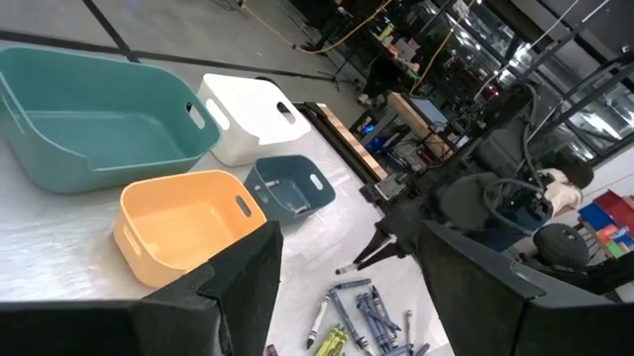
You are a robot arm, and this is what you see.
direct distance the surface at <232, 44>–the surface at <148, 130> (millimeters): 2567
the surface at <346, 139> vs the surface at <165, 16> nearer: surface at <346, 139>
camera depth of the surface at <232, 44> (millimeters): 2730
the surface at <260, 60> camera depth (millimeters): 2908
